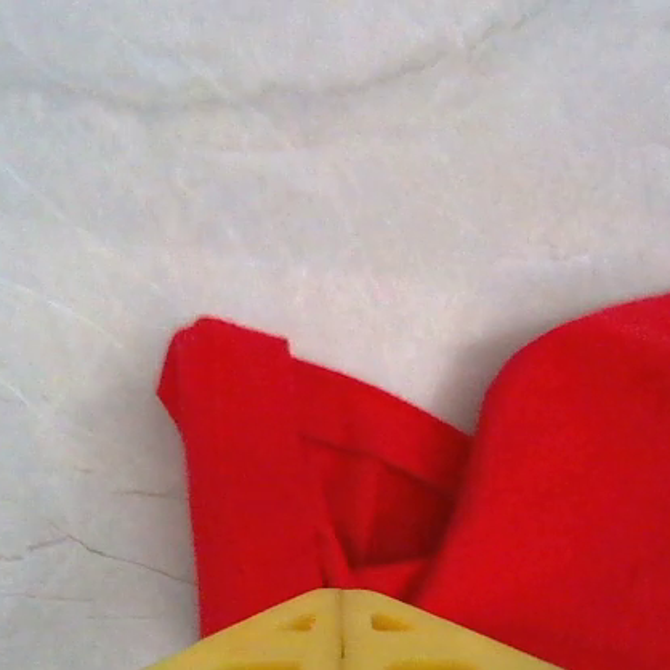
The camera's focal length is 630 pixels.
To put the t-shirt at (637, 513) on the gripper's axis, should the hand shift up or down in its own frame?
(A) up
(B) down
B

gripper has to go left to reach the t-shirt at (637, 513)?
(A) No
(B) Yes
A

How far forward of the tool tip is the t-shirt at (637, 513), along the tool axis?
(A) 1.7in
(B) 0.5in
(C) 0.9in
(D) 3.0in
D

